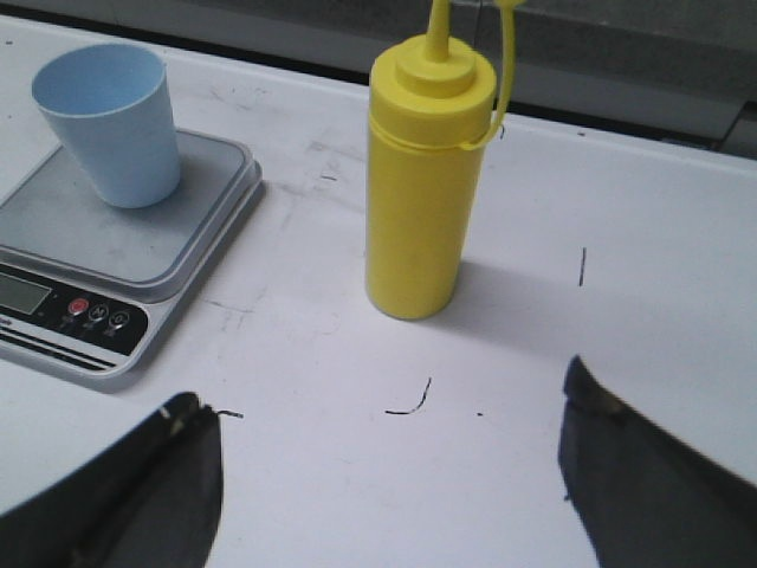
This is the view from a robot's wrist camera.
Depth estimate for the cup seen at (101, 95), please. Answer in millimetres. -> 381
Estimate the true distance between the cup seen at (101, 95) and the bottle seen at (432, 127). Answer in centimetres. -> 23.8
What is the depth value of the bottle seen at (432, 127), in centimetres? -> 26.8
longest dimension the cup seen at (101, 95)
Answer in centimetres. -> 10.0
